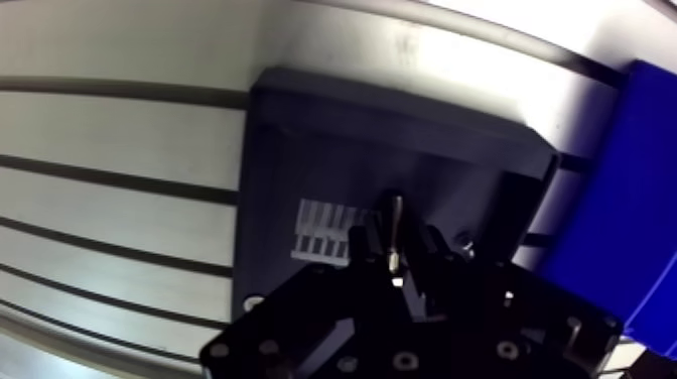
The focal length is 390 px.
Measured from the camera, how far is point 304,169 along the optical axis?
0.555ft

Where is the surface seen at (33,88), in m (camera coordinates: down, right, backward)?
(-0.057, -0.156, -0.159)

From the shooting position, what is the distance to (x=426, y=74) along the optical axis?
0.153m

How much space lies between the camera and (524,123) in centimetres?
16.1

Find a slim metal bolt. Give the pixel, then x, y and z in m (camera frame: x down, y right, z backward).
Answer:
(396,214), at (0.009, 0.032, -0.171)

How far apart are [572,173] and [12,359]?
0.499 metres

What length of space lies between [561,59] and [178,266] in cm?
23.3

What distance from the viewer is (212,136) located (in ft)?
0.556

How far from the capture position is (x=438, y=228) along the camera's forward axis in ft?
0.603

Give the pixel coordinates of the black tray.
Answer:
(303,131)

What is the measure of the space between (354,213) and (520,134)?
0.272ft

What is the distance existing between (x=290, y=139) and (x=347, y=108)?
3.9 centimetres

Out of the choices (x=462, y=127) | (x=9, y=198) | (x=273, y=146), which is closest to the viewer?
(x=462, y=127)

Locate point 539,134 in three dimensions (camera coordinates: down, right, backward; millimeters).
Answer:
(-26, 95, -150)

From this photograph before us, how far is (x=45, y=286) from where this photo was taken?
23.0 centimetres

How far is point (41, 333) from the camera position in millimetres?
261

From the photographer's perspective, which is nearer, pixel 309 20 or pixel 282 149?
pixel 309 20

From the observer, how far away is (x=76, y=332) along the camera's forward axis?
25.6 centimetres

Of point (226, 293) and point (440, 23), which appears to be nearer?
point (440, 23)
